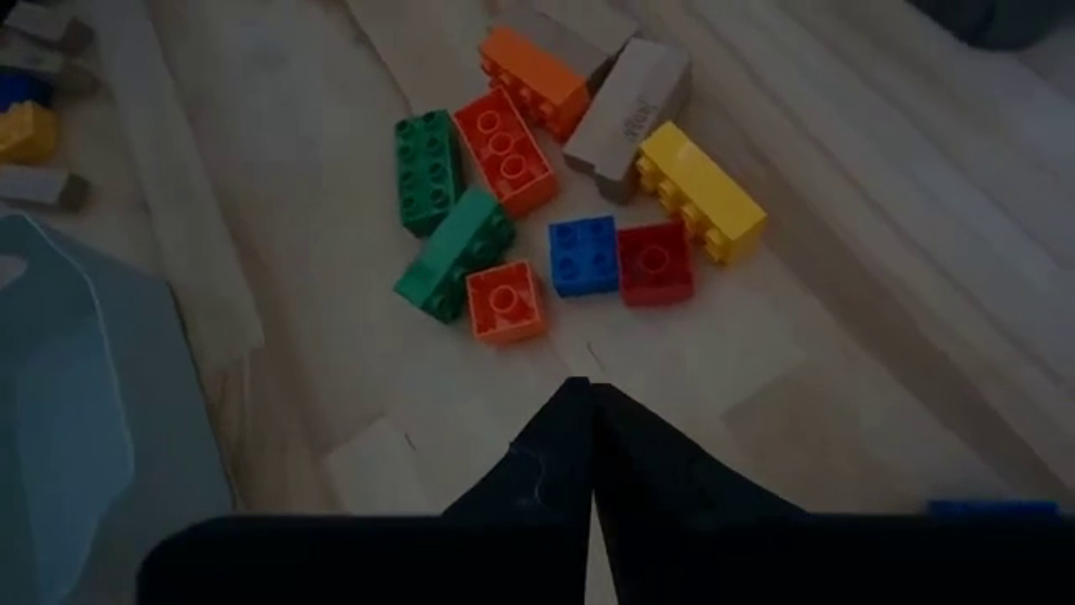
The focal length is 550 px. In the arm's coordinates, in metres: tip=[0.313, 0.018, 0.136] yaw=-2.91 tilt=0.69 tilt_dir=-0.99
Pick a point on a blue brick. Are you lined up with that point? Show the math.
Blue brick: at (580, 237)
Going straight down, the gripper lands at: (656, 436)
Gap right in the picture ≈ -0.029 m
Gap up in the picture ≈ 0.092 m
Picture right, in the arm's axes = (cos(yaw), sin(yaw)) = (cos(-2.91), sin(-2.91)) = (-0.973, -0.230)
Picture up, in the arm's axes = (-sin(yaw), cos(yaw)) = (0.230, -0.973)
Move = gap right · picture right + gap up · picture up = -0.029 · (-0.973, -0.230) + 0.092 · (0.230, -0.973) = (0.049, -0.083) m
New position = tip + move = (0.313, 0.018) + (0.049, -0.083) = (0.362, -0.065) m
Distance to move = √(0.049² + (-0.083)²) = 0.096 m
Lined up (within 0.02 m)? 0.096 ≥ 0.02, so no
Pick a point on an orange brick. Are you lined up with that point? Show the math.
Orange brick: at (546, 89)
Going straight down, the gripper lands at: (656, 436)
Gap right in the picture ≈ -0.042 m
Gap up in the picture ≈ 0.169 m
Picture right, in the arm's axes = (cos(yaw), sin(yaw)) = (cos(-2.91), sin(-2.91)) = (-0.973, -0.230)
Picture up, in the arm's axes = (-sin(yaw), cos(yaw)) = (0.230, -0.973)
Move = gap right · picture right + gap up · picture up = -0.042 · (-0.973, -0.230) + 0.169 · (0.230, -0.973) = (0.080, -0.155) m
New position = tip + move = (0.313, 0.018) + (0.080, -0.155) = (0.393, -0.137) m
Distance to move = √(0.080² + (-0.155)²) = 0.174 m
Lined up (within 0.02 m)? 0.174 ≥ 0.02, so no
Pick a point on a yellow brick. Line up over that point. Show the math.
Yellow brick: at (696, 190)
Going straight down, the gripper lands at: (656, 436)
Gap right in the picture ≈ 0.027 m
Gap up in the picture ≈ 0.104 m
Picture right, in the arm's axes = (cos(yaw), sin(yaw)) = (cos(-2.91), sin(-2.91)) = (-0.973, -0.230)
Picture up, in the arm's axes = (-sin(yaw), cos(yaw)) = (0.230, -0.973)
Move = gap right · picture right + gap up · picture up = 0.027 · (-0.973, -0.230) + 0.104 · (0.230, -0.973) = (-0.002, -0.107) m
New position = tip + move = (0.313, 0.018) + (-0.002, -0.107) = (0.311, -0.089) m
Distance to move = √((-0.002)² + (-0.107)²) = 0.107 m
Lined up already (within 0.02 m)? 0.107 ≥ 0.02, so no
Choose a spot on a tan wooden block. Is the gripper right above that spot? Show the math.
Tan wooden block: at (640, 99)
Going straight down, the gripper lands at: (656, 436)
Gap right in the picture ≈ 0.004 m
Gap up in the picture ≈ 0.161 m
Picture right, in the arm's axes = (cos(yaw), sin(yaw)) = (cos(-2.91), sin(-2.91)) = (-0.973, -0.230)
Picture up, in the arm's axes = (-sin(yaw), cos(yaw)) = (0.230, -0.973)
Move = gap right · picture right + gap up · picture up = 0.004 · (-0.973, -0.230) + 0.161 · (0.230, -0.973) = (0.033, -0.158) m
New position = tip + move = (0.313, 0.018) + (0.033, -0.158) = (0.346, -0.140) m
Distance to move = √(0.033² + (-0.158)²) = 0.161 m
Lined up (within 0.02 m)? 0.161 ≥ 0.02, so no
